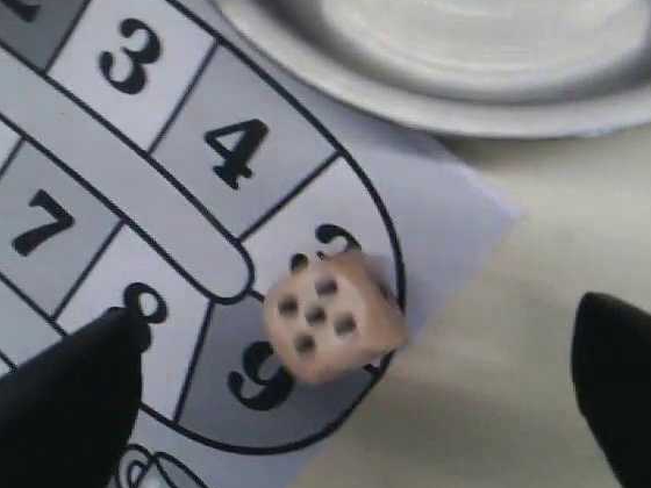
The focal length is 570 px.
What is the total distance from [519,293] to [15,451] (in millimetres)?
130

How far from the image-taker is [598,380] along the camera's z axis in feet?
0.358

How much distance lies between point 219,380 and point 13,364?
0.073 meters

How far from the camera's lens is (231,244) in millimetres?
180

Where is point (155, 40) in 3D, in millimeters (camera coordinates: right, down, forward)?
(-54, -65, 180)

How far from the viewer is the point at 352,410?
0.579ft

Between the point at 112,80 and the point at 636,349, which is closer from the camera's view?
the point at 636,349

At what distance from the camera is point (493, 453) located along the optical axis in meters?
0.169

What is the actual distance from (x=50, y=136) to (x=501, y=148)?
0.471ft

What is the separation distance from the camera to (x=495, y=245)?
0.165m

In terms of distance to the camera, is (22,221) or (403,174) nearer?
(403,174)

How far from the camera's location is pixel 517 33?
0.158 meters

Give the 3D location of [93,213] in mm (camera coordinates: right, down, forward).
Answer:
(-76, -10, 189)

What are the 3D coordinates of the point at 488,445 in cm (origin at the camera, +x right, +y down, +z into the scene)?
(4.7, 5.8, 16.9)

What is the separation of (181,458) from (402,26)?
151mm

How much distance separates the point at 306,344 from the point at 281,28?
78 millimetres

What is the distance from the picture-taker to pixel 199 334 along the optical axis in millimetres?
185

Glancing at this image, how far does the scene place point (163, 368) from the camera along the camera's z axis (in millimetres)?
188

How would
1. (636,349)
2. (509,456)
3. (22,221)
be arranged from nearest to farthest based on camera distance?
(636,349)
(509,456)
(22,221)

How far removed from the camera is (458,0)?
161 millimetres

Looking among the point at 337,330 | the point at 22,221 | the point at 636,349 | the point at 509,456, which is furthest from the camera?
the point at 22,221

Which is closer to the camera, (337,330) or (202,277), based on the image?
(337,330)

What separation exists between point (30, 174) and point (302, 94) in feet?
0.314
